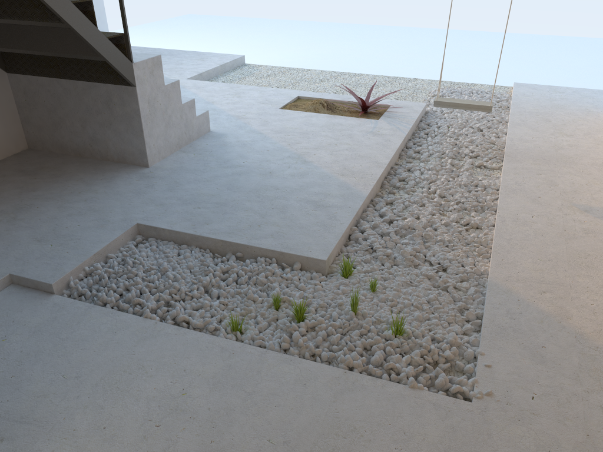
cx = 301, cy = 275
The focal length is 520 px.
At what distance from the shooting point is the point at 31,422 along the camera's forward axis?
191 centimetres

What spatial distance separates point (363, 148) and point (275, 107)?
1.42 m

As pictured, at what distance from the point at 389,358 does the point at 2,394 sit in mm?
1567

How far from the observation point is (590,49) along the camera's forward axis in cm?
1238

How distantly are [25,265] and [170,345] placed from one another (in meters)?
1.03

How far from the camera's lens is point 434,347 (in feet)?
7.37

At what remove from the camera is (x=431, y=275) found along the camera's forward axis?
2775 millimetres

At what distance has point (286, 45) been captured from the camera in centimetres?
1249

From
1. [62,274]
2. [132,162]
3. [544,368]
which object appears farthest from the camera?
[132,162]

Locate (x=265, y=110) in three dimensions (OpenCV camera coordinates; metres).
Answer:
(-0.35, -1.62, 5.14)

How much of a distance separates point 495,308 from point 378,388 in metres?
0.84

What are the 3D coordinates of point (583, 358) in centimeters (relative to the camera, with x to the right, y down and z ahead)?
(121, 36, 223)

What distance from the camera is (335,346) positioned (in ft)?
7.54

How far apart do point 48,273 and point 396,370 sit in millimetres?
1799

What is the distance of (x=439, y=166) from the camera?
413cm

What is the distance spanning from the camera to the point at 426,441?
73.1 inches

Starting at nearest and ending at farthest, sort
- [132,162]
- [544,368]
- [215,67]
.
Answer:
1. [544,368]
2. [132,162]
3. [215,67]

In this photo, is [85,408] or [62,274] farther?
[62,274]

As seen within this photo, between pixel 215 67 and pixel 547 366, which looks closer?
pixel 547 366

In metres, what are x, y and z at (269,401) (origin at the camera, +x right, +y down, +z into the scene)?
(-0.12, 0.49, 2.01)

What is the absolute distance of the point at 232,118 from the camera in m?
4.92

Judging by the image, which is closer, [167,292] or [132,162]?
[167,292]

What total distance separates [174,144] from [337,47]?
9.43 metres
